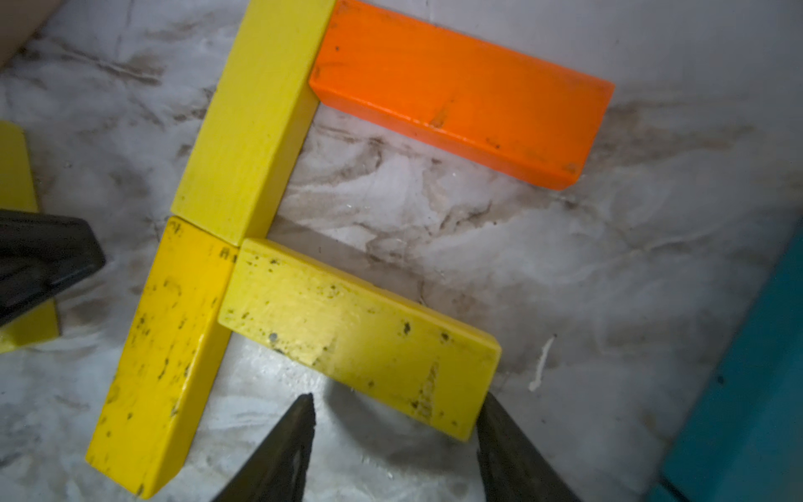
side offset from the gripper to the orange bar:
right 1.9 cm
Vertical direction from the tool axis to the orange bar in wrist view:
up
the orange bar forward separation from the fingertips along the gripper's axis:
3.5 cm
